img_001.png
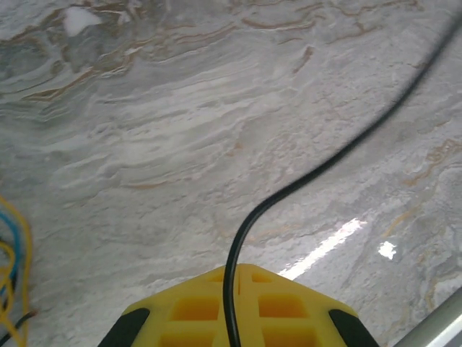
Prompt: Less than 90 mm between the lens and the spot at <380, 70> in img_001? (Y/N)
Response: N

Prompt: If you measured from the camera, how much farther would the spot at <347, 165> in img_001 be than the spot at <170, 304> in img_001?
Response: ~129 mm

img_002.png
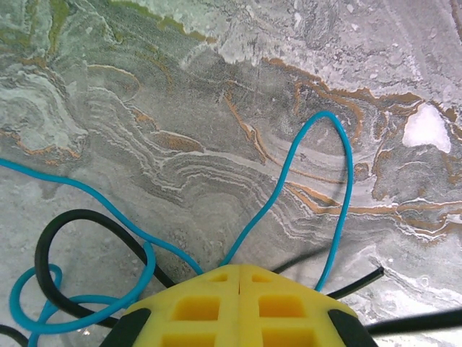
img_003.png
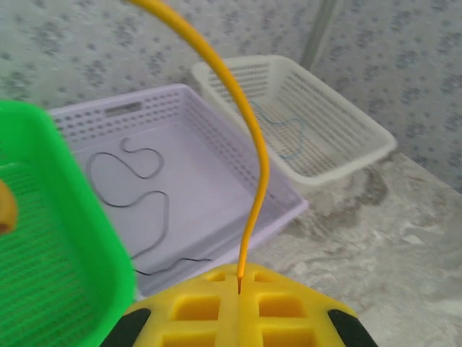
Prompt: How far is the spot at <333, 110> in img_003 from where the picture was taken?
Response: ~596 mm

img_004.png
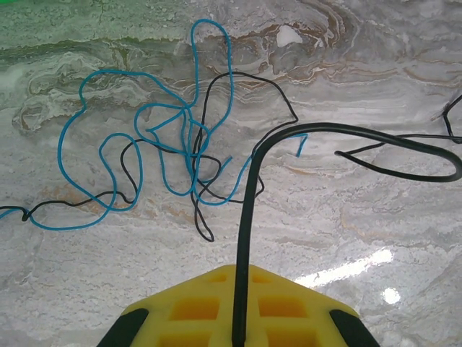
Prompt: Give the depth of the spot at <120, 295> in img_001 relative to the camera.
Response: ~167 mm

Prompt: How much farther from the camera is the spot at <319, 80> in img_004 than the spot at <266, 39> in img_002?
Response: 138 mm

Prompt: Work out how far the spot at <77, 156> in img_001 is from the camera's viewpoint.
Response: ~170 mm

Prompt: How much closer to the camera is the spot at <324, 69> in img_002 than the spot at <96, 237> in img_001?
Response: 67 mm

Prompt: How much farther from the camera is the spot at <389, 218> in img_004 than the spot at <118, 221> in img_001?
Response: 65 mm

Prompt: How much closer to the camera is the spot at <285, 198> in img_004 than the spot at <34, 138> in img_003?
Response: 173 mm

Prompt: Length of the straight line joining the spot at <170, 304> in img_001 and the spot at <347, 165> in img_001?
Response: ~162 mm

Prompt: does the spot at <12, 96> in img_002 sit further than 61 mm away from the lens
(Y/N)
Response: Y

